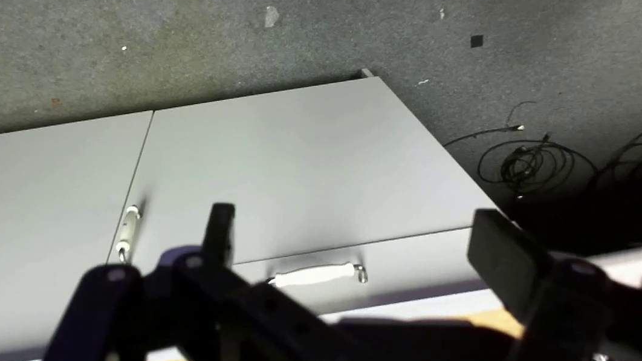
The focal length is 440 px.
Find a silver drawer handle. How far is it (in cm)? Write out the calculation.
Location: (317, 274)
Opposite edges: (272, 277), (366, 272)
Span in pixels = sqrt((366 - 272)^2 + (277 - 272)^2) = 94 px
Real span ≈ 12.6 cm
Depth = focal length * real span / span in pixels = 440 * 12.6 / 94 = 59.0 cm
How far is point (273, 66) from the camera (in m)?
1.314
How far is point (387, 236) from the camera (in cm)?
65.8
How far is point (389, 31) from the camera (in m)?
1.315
